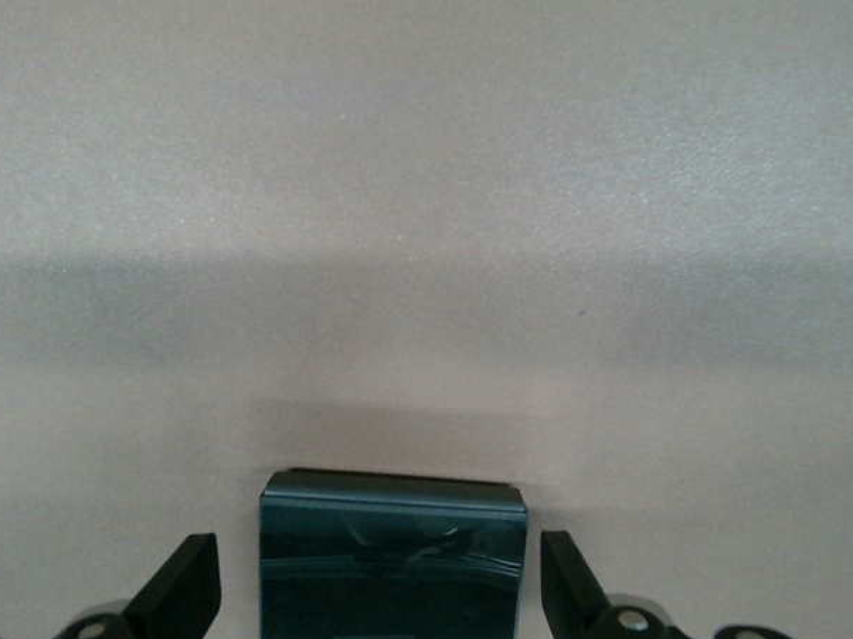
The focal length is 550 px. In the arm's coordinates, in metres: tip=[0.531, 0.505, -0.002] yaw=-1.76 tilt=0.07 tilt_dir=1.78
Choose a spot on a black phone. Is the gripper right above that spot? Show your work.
Black phone: pixel (391, 595)
Spot straight below the gripper: (379, 541)
Error right in the image: about 0.006 m
Error up in the image: about -0.003 m
Image right, in the arm's axes = (cos(yaw), sin(yaw)) = (cos(-1.76), sin(-1.76)) = (-0.188, -0.982)
Image up, in the arm's axes = (-sin(yaw), cos(yaw)) = (0.982, -0.188)
Move = error right * image right + error up * image up = 0.006 * (-0.188, -0.982) + (-0.003) * (0.982, -0.188) = (-0.004, -0.005) m
New position = tip + move = (0.531, 0.505) + (-0.004, -0.005) = (0.527, 0.500) m
Length of the move = sqrt((-0.004)^2 + (-0.005)^2) = 0.006 m
Lined up (within 0.02 m)? 0.006 < 0.02, so yes
